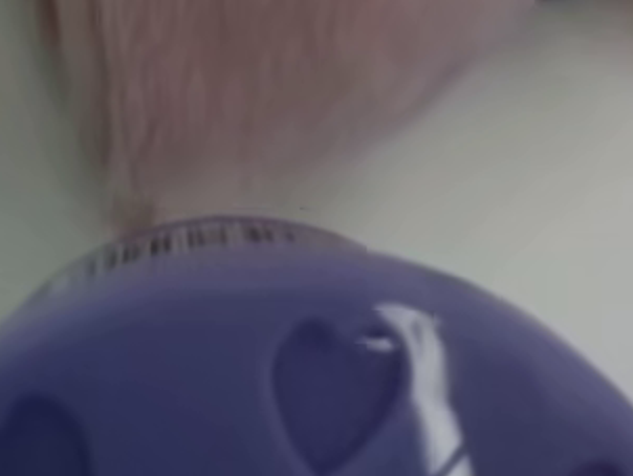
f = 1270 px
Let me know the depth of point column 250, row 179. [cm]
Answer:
21.2 cm
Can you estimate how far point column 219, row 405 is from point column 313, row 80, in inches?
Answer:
4.5 in
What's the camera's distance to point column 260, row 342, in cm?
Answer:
9.0 cm
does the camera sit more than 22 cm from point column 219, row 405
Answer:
no
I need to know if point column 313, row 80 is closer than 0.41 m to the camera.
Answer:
yes
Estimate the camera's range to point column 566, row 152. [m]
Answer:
0.246 m
